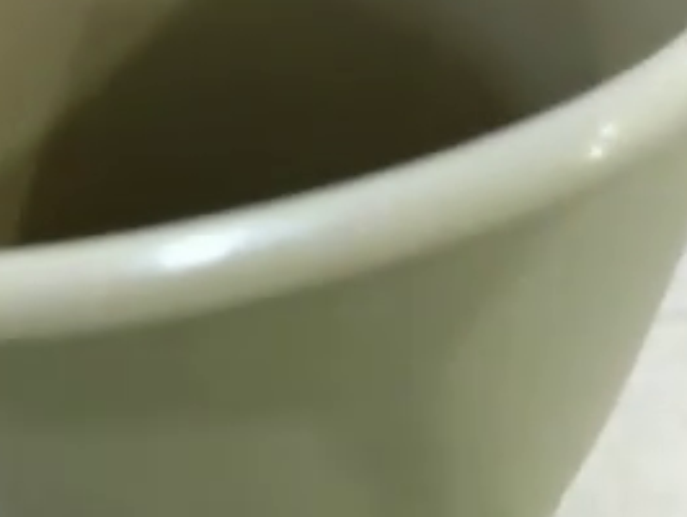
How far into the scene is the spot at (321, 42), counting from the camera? 11.0 centimeters
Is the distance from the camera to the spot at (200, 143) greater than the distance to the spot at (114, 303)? yes
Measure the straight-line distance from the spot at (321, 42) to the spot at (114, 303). 7.7 centimeters
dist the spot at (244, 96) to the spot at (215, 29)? 0.9 centimeters
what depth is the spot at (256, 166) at 11.7 centimeters
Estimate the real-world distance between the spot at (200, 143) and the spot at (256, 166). 0.8 centimeters
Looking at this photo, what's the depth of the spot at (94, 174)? 11.1 centimeters
